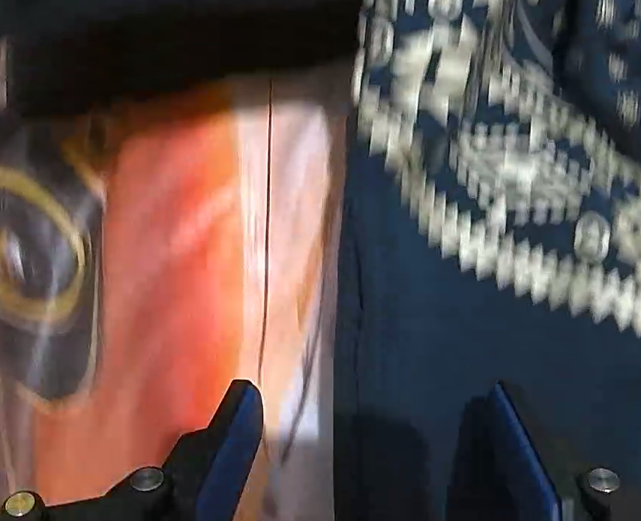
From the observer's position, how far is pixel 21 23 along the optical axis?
0.127m

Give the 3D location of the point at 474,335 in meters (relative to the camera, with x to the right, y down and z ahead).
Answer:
(0.041, 0.020, 0.118)

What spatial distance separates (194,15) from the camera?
156 millimetres

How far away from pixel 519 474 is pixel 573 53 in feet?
0.482

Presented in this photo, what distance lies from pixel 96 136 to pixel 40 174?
0.035m

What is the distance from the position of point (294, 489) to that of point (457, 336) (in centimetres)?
7.8

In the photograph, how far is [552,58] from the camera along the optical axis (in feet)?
0.479

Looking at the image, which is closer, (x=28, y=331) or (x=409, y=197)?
(x=409, y=197)

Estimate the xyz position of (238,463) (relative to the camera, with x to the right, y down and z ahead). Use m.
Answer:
(-0.019, 0.044, 0.094)

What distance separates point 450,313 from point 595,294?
0.046 metres

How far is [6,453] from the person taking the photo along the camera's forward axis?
15.9cm

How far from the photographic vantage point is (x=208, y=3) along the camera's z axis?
0.497 ft

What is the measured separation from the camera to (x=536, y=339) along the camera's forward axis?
0.381 ft

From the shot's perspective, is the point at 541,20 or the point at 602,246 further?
the point at 541,20

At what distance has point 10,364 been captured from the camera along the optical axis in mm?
173

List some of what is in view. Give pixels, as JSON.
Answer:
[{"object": "patterned navy garment", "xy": [638, 211]}]

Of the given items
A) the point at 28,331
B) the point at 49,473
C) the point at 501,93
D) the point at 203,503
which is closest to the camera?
the point at 203,503

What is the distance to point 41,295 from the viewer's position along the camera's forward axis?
18.8 cm
